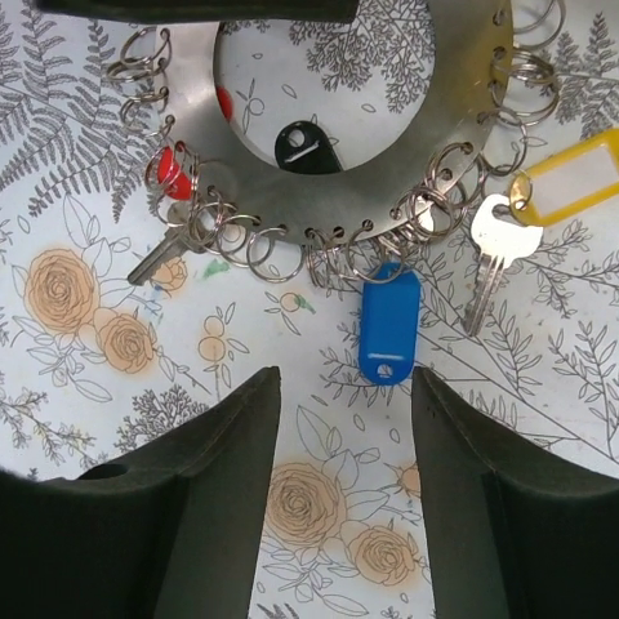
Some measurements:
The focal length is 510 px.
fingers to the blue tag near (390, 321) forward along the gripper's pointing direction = 4.2 centimeters
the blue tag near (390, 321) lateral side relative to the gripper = right
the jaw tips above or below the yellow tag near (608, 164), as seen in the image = below
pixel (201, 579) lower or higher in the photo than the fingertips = lower
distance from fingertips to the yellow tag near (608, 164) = 12.1 centimeters
